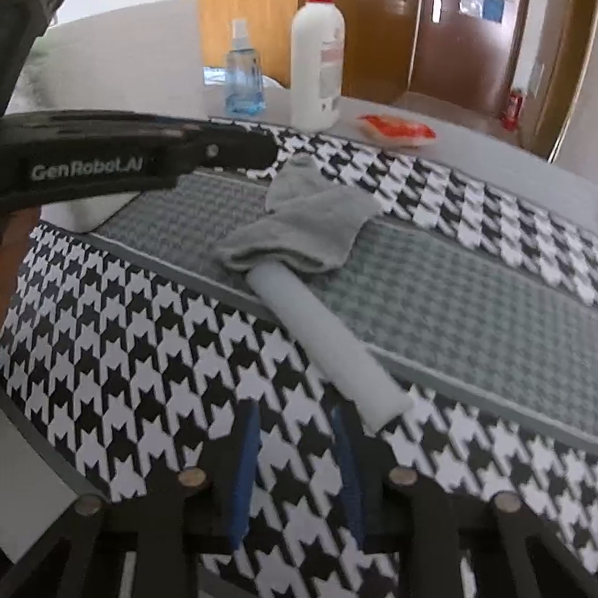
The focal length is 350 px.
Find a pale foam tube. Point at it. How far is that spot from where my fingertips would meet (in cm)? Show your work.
Where the fingertips would meet: at (298, 416), depth ≈ 12.9 cm
Pale foam tube: at (324, 342), depth ≈ 16.6 cm
Ahead = object depth − fingertip depth = 16.6 − 12.9 = 3.7 cm
Right of the fingertips ≈ 1.3 cm
Down from the fingertips ≈ -2.5 cm
Total distance = √(ahead² + right² + down²) = √(3.7² + 1.3² + (-2.5)²) = 4.7 cm
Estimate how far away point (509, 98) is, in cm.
243.6
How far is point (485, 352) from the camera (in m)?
0.172
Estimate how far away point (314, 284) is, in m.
0.199
